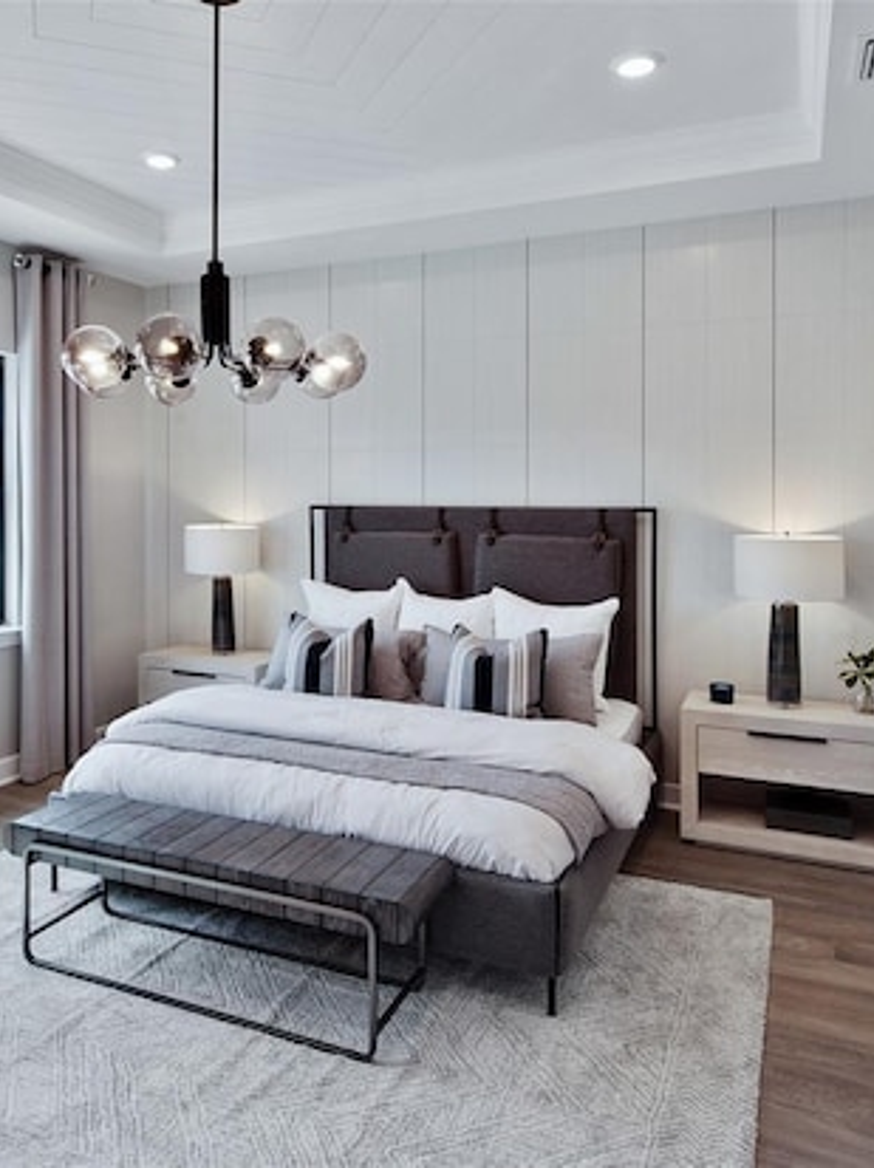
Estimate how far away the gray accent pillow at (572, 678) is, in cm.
381.1
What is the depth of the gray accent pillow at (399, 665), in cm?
413.3
